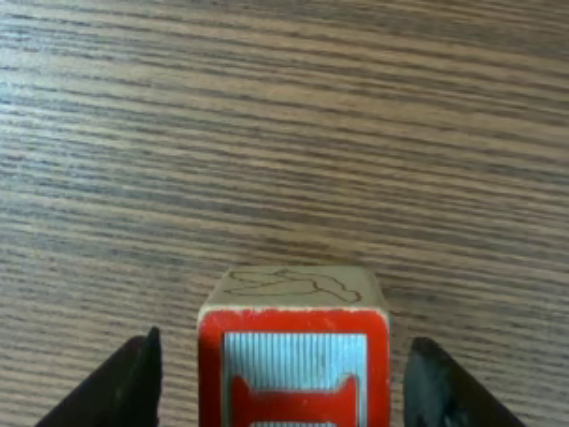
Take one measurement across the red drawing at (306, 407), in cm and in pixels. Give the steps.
Physical size ≈ 1.8 cm
Edge pixels: (231, 407), (356, 407)
Apparent size = 356 - 231 = 125 px
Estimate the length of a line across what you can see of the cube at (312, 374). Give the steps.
Physical size ≈ 2.6 cm
Edge pixels: (199, 374), (388, 374)
Apparent size = 388 - 199 = 189 px
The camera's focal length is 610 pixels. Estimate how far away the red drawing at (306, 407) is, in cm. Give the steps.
Distance from the camera = focal length · physical size / apparent size = 610 · 1.8 / 125 = 8.8 cm
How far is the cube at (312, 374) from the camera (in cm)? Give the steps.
Distance from the camera = focal length · physical size / apparent size = 610 · 2.6 / 189 = 8.4 cm
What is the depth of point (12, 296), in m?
0.127
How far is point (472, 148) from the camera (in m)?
0.120
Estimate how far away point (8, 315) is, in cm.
12.7
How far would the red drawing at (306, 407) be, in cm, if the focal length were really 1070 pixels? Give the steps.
Distance from the camera = focal length · physical size / apparent size = 1070 · 1.8 / 125 = 15.4 cm
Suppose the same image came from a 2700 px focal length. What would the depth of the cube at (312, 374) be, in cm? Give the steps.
Distance from the camera = focal length · physical size / apparent size = 2700 · 2.6 / 189 = 37.1 cm
